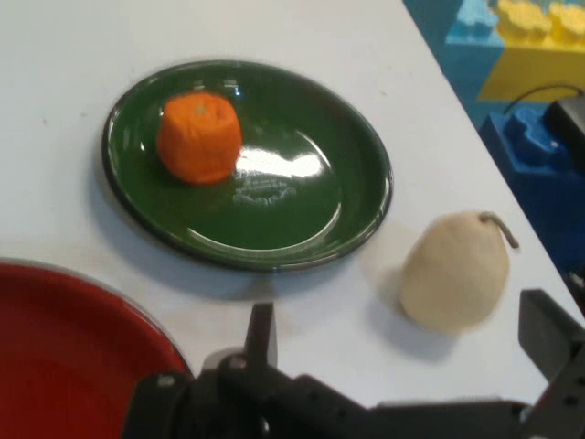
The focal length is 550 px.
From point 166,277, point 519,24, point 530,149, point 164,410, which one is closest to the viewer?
point 164,410

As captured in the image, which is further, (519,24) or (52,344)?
(519,24)

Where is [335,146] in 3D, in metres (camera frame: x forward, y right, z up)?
(0.487, 0.037, 0.064)

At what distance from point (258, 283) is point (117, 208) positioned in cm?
11.7

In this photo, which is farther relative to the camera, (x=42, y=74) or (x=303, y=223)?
(x=42, y=74)

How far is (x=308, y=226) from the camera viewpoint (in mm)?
430

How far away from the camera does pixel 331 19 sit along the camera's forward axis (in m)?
0.64

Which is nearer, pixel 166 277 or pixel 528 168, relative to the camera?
pixel 166 277

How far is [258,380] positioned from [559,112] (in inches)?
38.65

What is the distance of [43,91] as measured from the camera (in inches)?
18.14

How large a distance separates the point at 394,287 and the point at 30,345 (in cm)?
24.5

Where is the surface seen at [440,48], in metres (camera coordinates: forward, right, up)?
(1.166, 0.307, 0.358)

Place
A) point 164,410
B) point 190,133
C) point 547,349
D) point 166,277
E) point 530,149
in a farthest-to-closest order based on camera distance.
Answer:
point 530,149 > point 190,133 > point 166,277 > point 547,349 > point 164,410

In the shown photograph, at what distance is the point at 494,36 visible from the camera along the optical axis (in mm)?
1213

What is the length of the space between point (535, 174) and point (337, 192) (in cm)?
62.8

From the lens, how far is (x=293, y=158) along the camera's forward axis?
47.4 centimetres

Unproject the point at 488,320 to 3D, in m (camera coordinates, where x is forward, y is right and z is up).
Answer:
(0.414, 0.145, -0.076)

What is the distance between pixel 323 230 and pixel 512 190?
666 millimetres

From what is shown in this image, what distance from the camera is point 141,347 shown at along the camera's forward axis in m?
0.31

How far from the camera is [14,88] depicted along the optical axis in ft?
1.50

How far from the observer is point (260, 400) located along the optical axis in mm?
115

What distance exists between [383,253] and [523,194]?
66.1 centimetres

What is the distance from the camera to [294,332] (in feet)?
1.21
